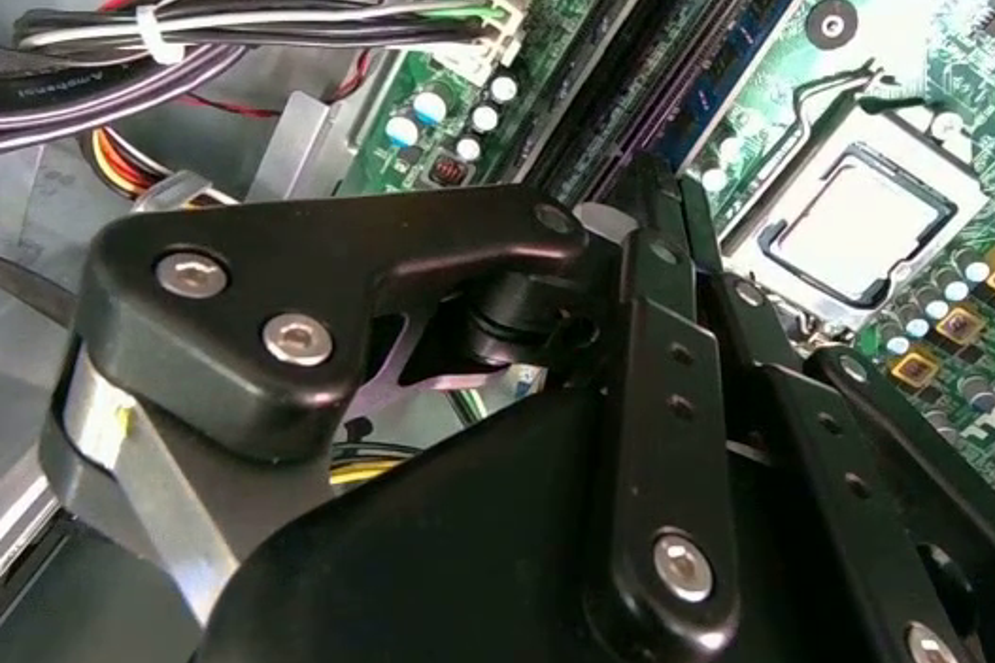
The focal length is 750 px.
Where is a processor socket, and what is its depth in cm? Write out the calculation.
Location: (871, 199)
Endpoints: (785, 297), (925, 135)
Apparent span = √((925 − 785)² + (297 − 135)²) = 214 px
Physical span ≈ 5.4 cm
Distance = focal length × physical span ÷ apparent span = 750 × 5.4 ÷ 214 = 18.9 cm
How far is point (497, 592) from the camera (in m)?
0.06
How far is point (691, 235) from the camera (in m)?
0.14
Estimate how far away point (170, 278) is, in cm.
7.3
